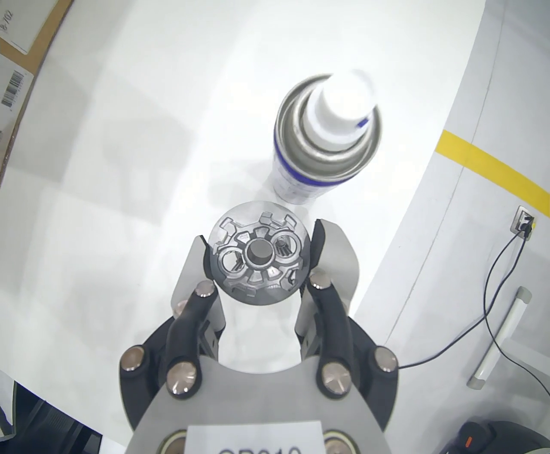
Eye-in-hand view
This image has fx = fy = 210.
Input: farther from camera: the spot at x=53, y=395 than the upright spray can seen at x=326, y=142?
Output: Yes
Input: What is the distance between the camera and the spot at x=181, y=317 in cm? Round it.
Output: 7cm
Input: How much distance lies between the spot at x=142, y=356 and the upright spray can seen at x=326, y=142, point to point in cm? Round it.
Output: 9cm
Input: The spot at x=142, y=356 further away than the spot at x=299, y=354?
Output: No
Input: Okay, the spot at x=66, y=271 versus the spot at x=130, y=391: which one's closer to the camera?
Output: The spot at x=130, y=391
